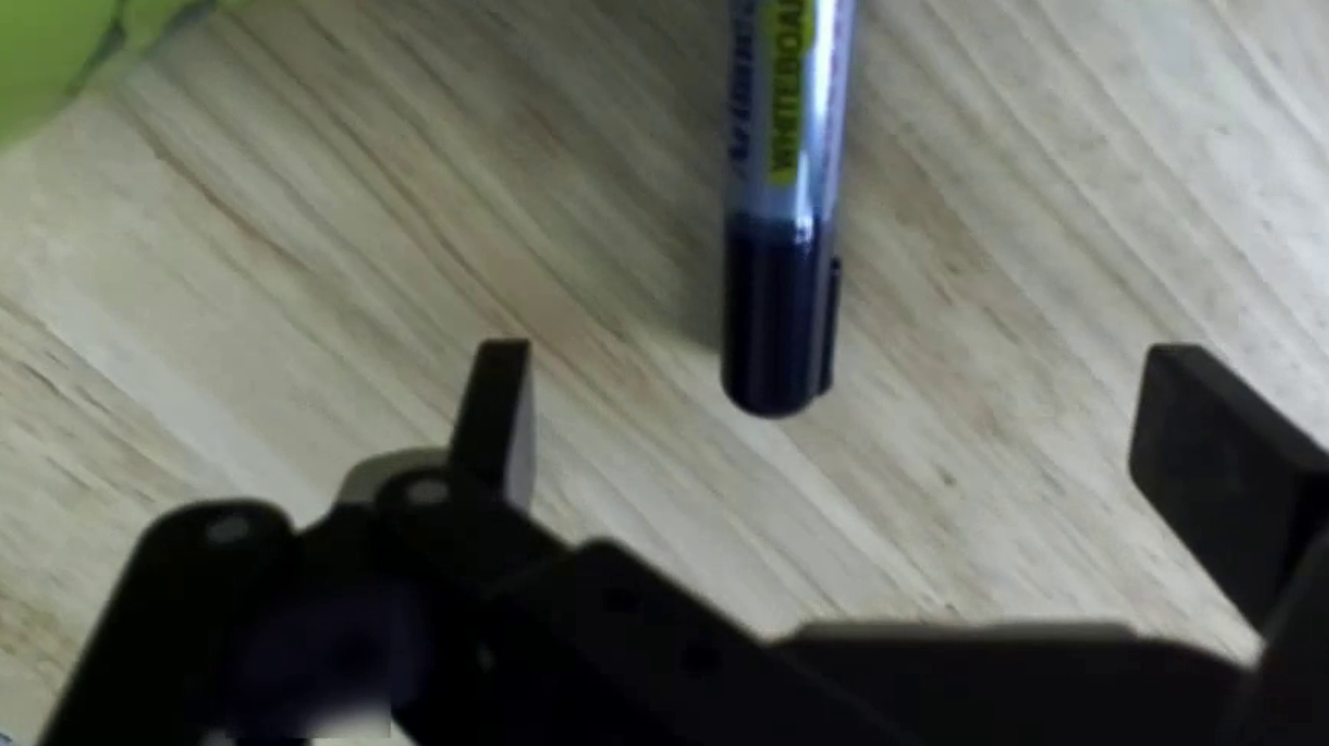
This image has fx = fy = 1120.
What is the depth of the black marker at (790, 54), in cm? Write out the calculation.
True size ≈ 1.7 cm
Edges: (731, 51), (850, 57)
Apparent size = sqrt((850 - 731)^2 + (57 - 51)^2) = 119 px
Depth = focal length * true size / apparent size = 1120 * 1.7 / 119 = 16.0 cm
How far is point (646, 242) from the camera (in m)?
0.196
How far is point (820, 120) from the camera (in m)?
0.164
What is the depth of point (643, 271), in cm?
19.9
